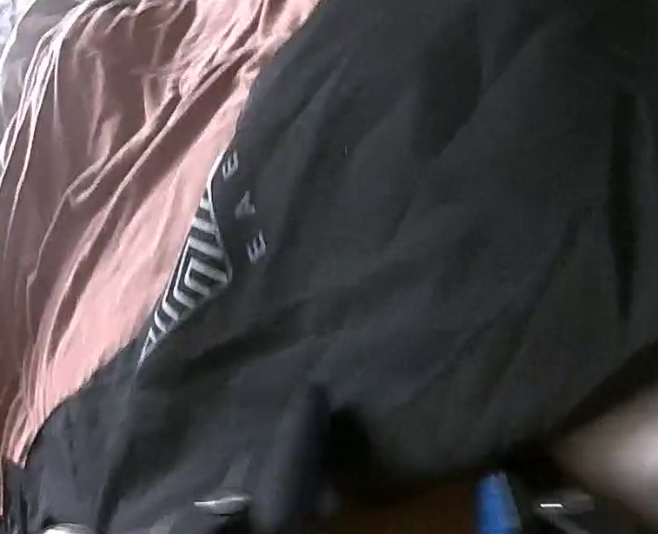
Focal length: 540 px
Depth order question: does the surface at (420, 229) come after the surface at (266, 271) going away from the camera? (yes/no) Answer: No.
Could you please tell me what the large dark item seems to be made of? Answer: It seems to be made of fabric.
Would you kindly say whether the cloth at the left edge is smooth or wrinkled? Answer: It is wrinkled, with many creases and folds.
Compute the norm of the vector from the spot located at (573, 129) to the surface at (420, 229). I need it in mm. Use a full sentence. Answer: The distance from the spot located at (573, 129) to the surface at (420, 229) is 48 mm.
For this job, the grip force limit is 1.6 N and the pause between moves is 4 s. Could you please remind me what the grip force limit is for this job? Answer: The grip force limit is 1.6 N.
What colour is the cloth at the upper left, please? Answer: Dusty pink.
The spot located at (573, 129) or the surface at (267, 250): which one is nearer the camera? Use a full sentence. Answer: Checking the spot located at (573, 129) against the surface at (267, 250), the one with less depth is the spot located at (573, 129).
